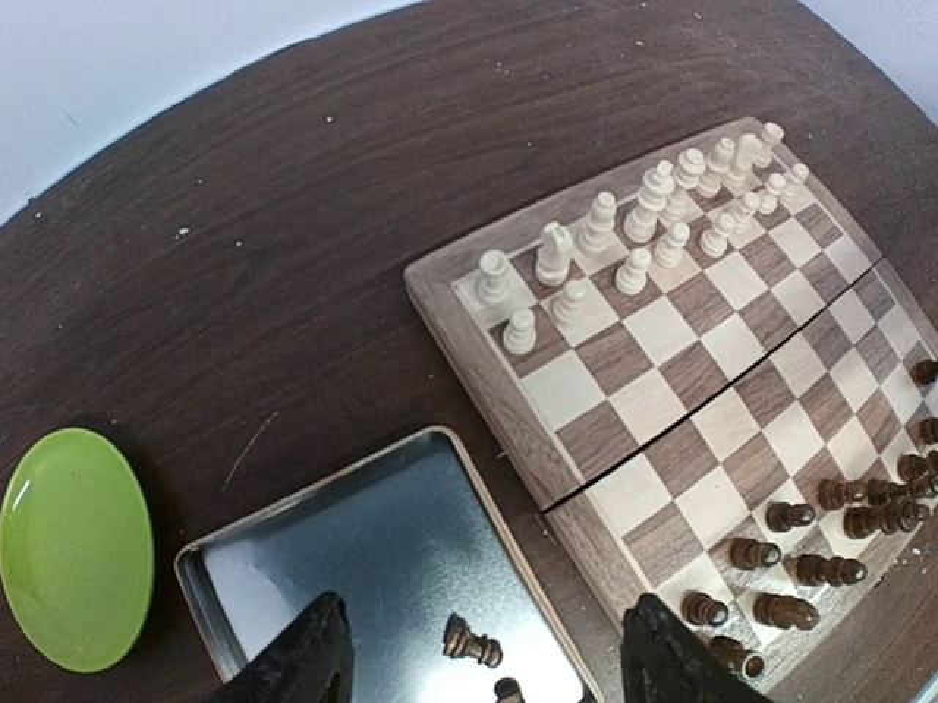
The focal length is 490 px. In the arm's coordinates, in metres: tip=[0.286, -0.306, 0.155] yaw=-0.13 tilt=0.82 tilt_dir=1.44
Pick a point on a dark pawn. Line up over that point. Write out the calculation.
Dark pawn: pixel (815, 570)
Where the gripper would land: (488, 585)
Offset right in the picture ≈ 0.156 m
Offset up in the picture ≈ -0.006 m (measured in the arm's xy plane; from this camera angle, the point appears above the landing spot)
Picture right, in the arm's axes = (cos(yaw), sin(yaw)) = (cos(-0.13), sin(-0.13)) = (0.992, -0.130)
Picture up, in the arm's axes = (-sin(yaw), cos(yaw)) = (0.130, 0.992)
Move = offset right * picture right + offset up * picture up = 0.156 * (0.992, -0.130) + (-0.006) * (0.130, 0.992) = (0.154, -0.026) m
Goal = tip + move = (0.286, -0.306) + (0.154, -0.026) = (0.440, -0.332) m
Distance to move = sqrt(0.154^2 + (-0.026)^2) = 0.156 m
Lined up before moving (within 0.02 m)? 0.156 >= 0.02, so no
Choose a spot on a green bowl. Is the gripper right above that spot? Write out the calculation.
Green bowl: pixel (76, 535)
Where the gripper would land: (488, 585)
Offset right in the picture ≈ -0.257 m
Offset up in the picture ≈ 0.000 m
Picture right, in the arm's axes = (cos(yaw), sin(yaw)) = (cos(-0.13), sin(-0.13)) = (0.992, -0.130)
Picture up, in the arm's axes = (-sin(yaw), cos(yaw)) = (0.130, 0.992)
Move = offset right * picture right + offset up * picture up = -0.257 * (0.992, -0.130) + 0.000 * (0.130, 0.992) = (-0.255, 0.033) m
Goal = tip + move = (0.286, -0.306) + (-0.255, 0.033) = (0.031, -0.273) m
Distance to move = sqrt((-0.255)^2 + 0.033^2) = 0.257 m
Lined up (within 0.02 m)? 0.257 >= 0.02, so no
